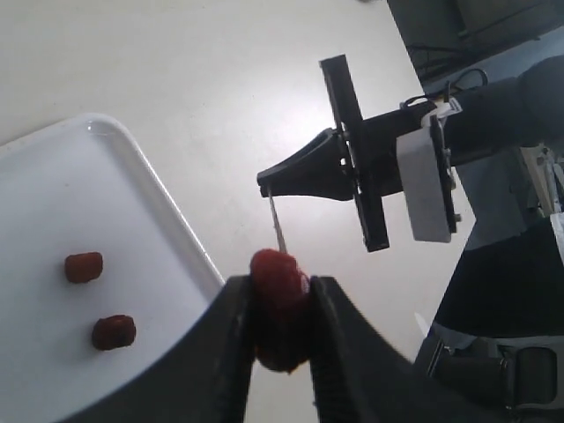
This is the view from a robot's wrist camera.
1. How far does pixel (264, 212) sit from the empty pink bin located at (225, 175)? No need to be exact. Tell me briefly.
I can't see the empty pink bin here.
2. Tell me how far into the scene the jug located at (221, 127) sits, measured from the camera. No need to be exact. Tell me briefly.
I can't see the jug here.
